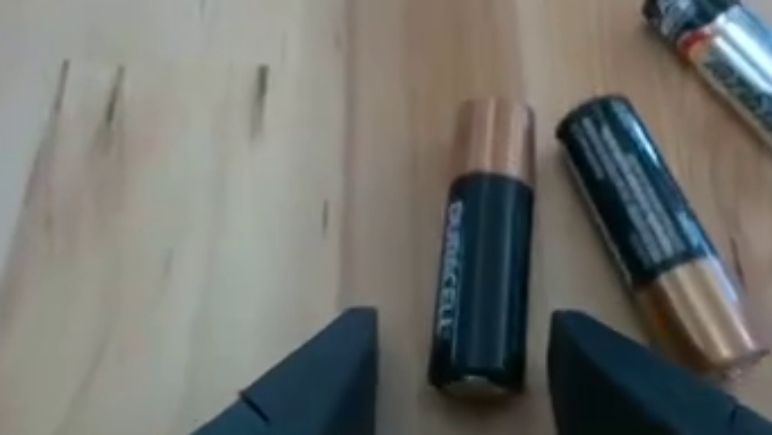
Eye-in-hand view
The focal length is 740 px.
Q1. Along the direction of approach, how far does the black-and-silver battery at pixel <766, 69> lie ahead of the tips (inches)? Leave out the unit.
A1. 1.3

Q2. Report the horizontal and vertical correction that brings the gripper in line with the black-and-silver battery at pixel <766, 69>. [inches]
A2. 2.1 right; 1.4 up

Q3. Estimate the distance between the fingertips and the black-and-copper battery at pixel <481, 250>. [inches] Leave out the unit.
A3. 0.6

